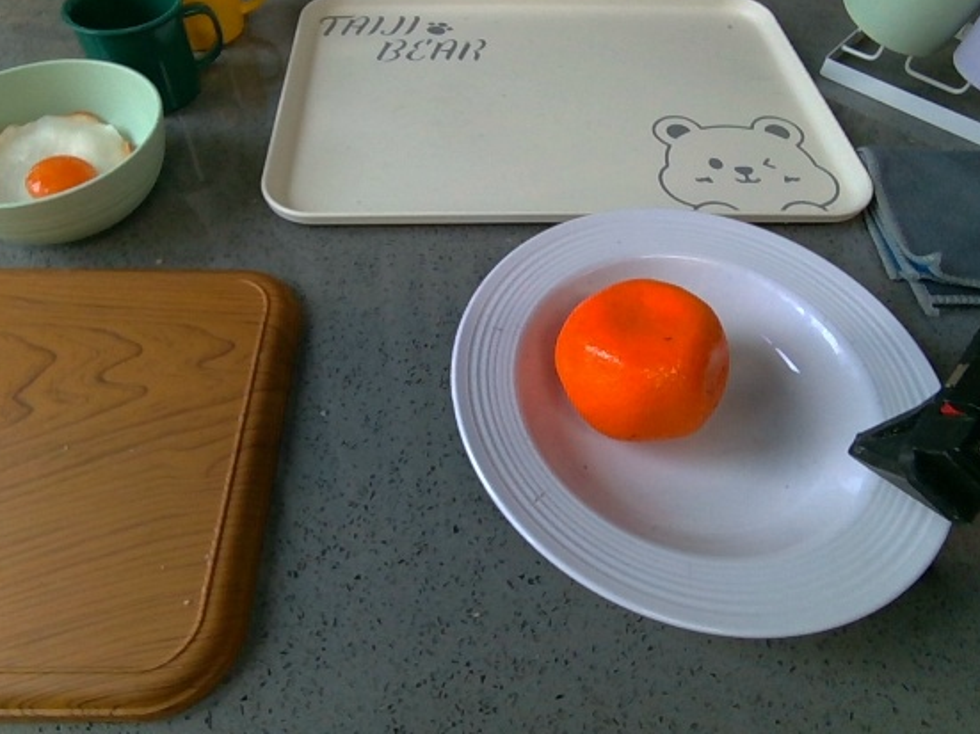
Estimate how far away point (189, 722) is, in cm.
25.9
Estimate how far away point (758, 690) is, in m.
0.27
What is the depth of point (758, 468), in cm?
31.8
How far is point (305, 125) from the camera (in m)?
0.49
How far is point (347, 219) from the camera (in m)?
0.43
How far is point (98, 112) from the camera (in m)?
0.46
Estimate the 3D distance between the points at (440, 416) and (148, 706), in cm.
16.4
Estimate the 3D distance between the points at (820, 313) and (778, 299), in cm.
2.4
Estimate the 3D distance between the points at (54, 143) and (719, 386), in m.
0.41
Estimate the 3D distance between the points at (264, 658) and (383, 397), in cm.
12.6
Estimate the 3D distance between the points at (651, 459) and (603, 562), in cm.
6.8
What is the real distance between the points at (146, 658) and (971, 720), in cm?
31.3
